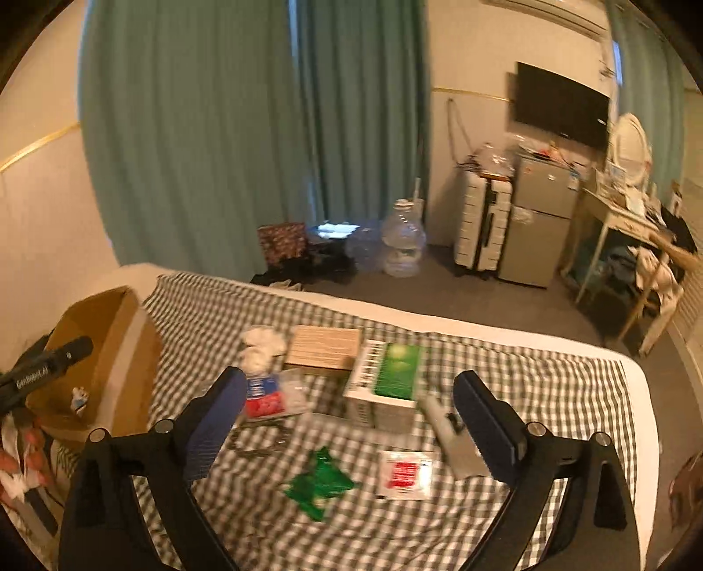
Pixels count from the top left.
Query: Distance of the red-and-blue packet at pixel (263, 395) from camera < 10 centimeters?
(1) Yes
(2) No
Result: 2
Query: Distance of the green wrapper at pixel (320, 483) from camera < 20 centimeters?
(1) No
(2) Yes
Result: 1
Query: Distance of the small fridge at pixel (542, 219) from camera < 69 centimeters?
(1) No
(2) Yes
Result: 1
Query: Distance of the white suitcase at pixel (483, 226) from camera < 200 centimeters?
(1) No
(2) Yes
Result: 2
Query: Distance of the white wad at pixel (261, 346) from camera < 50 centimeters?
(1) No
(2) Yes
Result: 2
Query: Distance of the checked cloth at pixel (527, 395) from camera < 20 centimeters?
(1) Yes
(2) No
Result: 2
